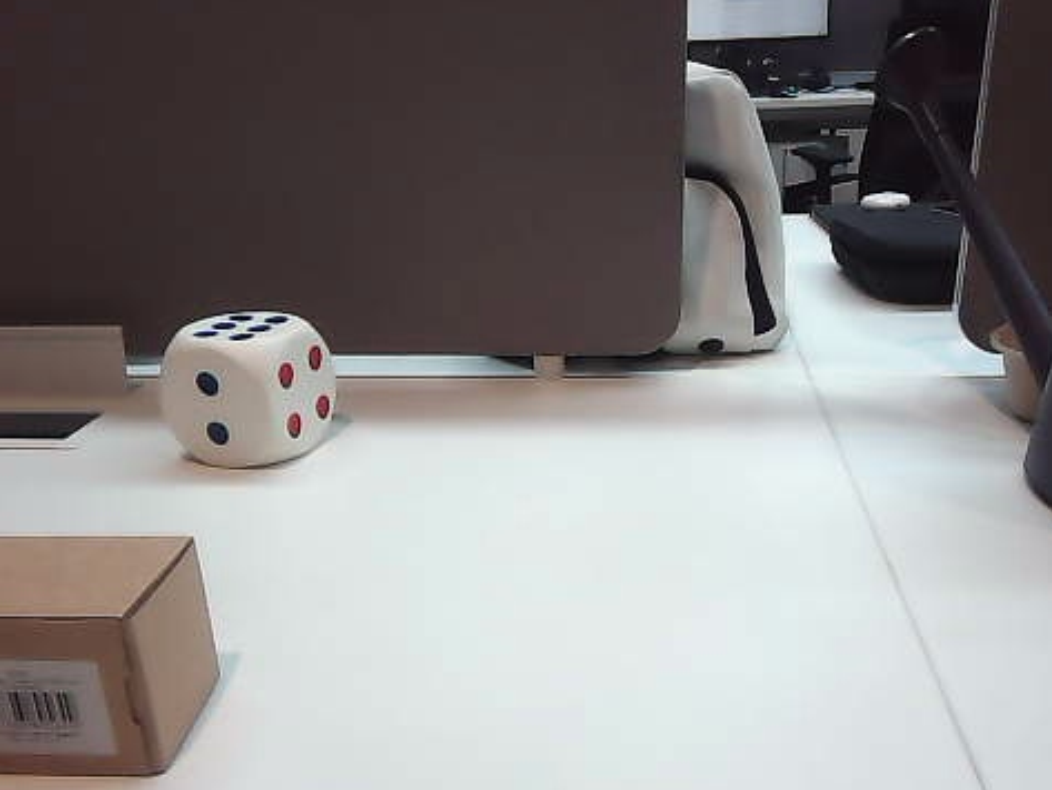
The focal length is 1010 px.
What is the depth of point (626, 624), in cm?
45.5
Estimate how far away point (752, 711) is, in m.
0.39
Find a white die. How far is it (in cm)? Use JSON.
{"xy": [250, 377], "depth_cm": 60.6}
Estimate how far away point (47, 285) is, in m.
0.78
